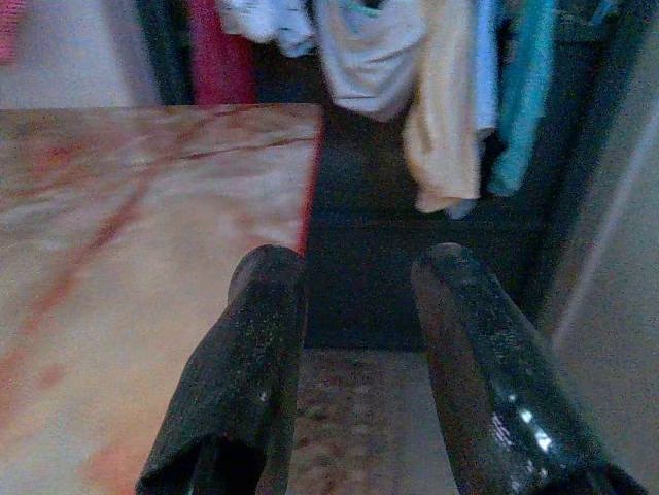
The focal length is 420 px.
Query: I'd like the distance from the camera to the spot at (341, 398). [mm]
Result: The depth is 981 millimetres.
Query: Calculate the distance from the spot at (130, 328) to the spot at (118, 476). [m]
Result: 0.084 metres or so.
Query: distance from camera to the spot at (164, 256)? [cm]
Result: Maybe 27.9 centimetres.
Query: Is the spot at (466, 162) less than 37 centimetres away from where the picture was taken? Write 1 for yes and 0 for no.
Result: 0
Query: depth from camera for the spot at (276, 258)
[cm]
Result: It's roughly 9.3 centimetres from the lens.
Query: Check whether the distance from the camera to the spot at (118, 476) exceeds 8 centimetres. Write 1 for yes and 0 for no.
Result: 1
